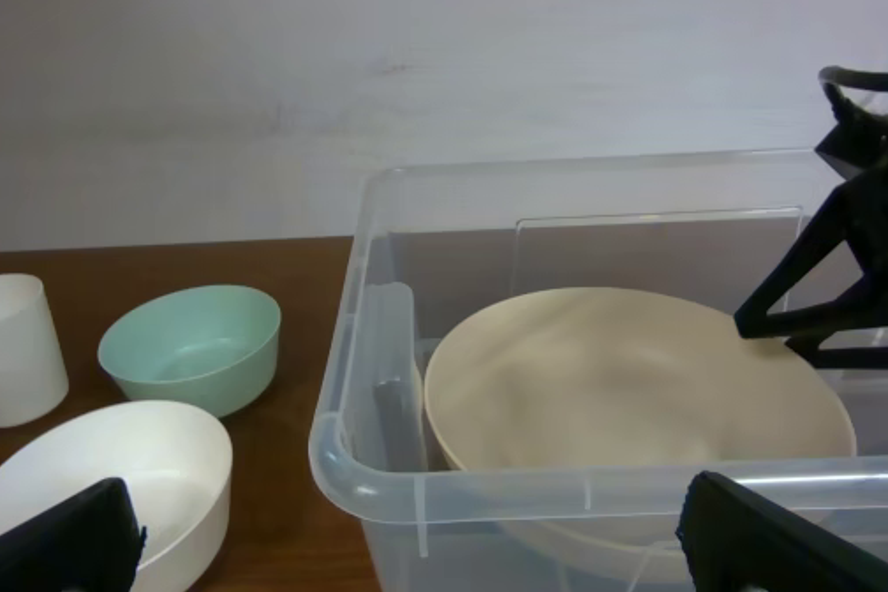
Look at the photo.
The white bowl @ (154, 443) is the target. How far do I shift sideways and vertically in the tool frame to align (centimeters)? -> left by 14.5, down by 13.5
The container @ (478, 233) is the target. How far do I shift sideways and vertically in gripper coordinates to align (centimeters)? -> right by 4.0, down by 5.1
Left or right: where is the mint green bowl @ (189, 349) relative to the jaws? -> left
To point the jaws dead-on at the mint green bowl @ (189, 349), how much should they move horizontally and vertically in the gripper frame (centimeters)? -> left by 17.2, down by 14.8
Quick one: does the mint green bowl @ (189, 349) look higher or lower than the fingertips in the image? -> higher
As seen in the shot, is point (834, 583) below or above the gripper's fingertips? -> below
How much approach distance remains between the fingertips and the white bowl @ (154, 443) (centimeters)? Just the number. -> 17.8
